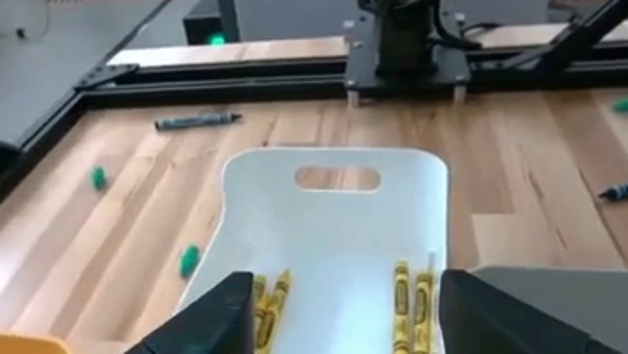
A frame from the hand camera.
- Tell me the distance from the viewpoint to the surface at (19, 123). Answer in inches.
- About 104.4 inches.
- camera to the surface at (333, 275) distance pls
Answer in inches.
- About 15.0 inches.
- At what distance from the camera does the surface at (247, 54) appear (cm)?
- About 72.6 centimeters.
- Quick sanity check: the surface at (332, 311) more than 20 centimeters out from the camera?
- Yes.
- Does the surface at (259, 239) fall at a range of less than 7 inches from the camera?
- No.
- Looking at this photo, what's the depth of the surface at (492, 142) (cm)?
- About 50.4 centimeters.
